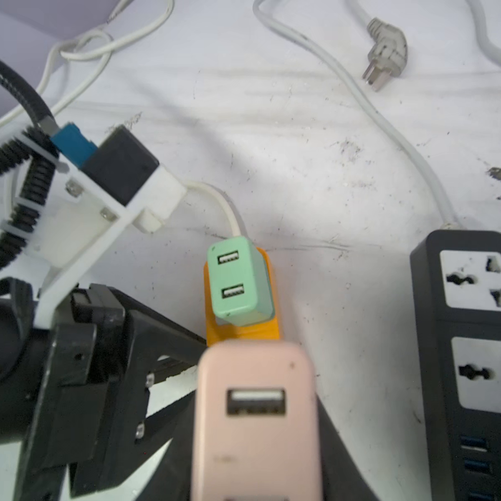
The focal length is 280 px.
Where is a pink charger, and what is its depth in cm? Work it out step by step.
Location: (254, 407)
Opposite edges: (195, 420), (317, 420)
Size in the image = 317 - 195 = 122 px
True size ≈ 2.5 cm
Distance = focal length × true size / size in the image = 280 × 2.5 / 122 = 5.7 cm
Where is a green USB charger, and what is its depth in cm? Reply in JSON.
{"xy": [234, 282], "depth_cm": 14.8}
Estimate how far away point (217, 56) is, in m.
0.337
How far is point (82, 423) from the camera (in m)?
0.105
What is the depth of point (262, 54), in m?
0.324
